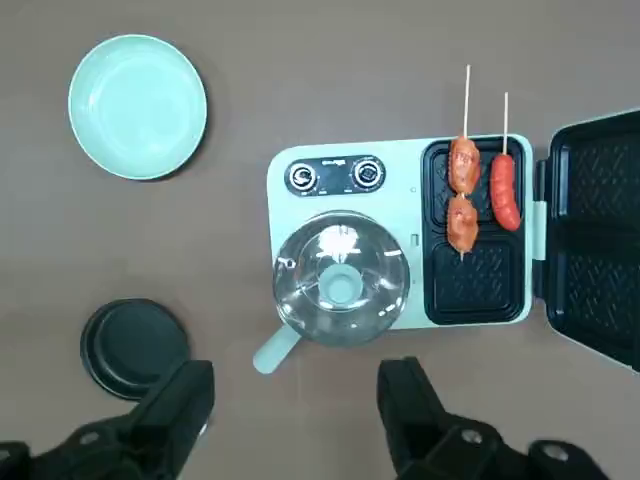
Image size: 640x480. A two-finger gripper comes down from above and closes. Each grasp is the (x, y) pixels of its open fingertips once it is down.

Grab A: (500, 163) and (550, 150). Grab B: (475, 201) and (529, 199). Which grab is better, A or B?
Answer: B

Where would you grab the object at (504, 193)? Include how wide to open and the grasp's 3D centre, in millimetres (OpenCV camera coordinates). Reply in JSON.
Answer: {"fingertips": [[480, 186], [521, 179]], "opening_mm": 53, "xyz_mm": [233, -80, 503]}

